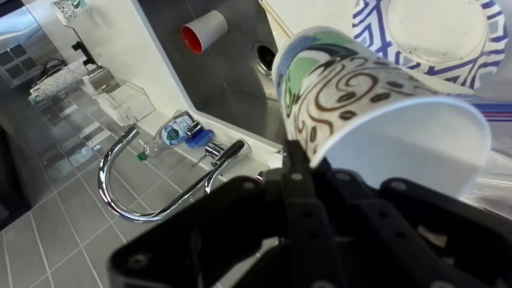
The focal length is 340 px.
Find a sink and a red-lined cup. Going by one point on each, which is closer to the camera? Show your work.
Sink: pixel (235, 104), depth ≈ 114.9 cm
Red-lined cup: pixel (207, 29), depth ≈ 94.8 cm
Comparison: 94.8 < 114.9
Answer: red-lined cup
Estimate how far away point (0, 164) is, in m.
1.413
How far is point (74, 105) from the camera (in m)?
2.100
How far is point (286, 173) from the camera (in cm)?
13.1
